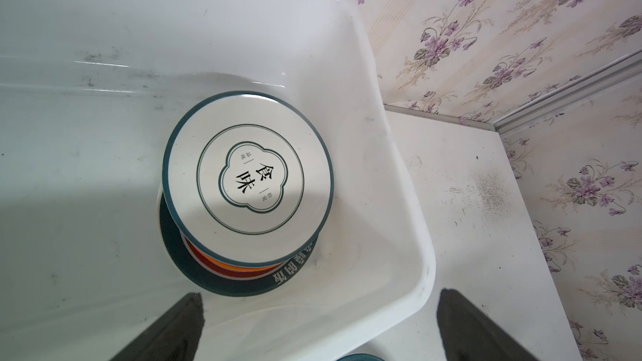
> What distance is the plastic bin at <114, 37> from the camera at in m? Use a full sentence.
Relative to the camera, the plastic bin at <114, 37> sits at a depth of 0.244 m.
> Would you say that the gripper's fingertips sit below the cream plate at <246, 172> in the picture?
Yes.
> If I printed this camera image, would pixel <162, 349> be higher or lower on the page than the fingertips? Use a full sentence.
In the camera image, pixel <162, 349> appears lower than the fingertips.
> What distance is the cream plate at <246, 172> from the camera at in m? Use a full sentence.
Relative to the camera, the cream plate at <246, 172> sits at a depth of 0.267 m.
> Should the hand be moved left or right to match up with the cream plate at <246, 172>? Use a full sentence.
With respect to the fingers, the cream plate at <246, 172> is located on the left.
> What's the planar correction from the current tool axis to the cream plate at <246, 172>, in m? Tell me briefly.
It's 0.084 m left and 0.039 m down.
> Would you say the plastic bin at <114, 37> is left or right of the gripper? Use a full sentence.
With respect to the fingers, the plastic bin at <114, 37> is located on the left.
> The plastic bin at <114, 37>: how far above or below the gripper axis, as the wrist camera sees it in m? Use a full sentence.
The TCP, moving up or down in the tool frame to center on the plastic bin at <114, 37>, needs to go 0.086 m up.
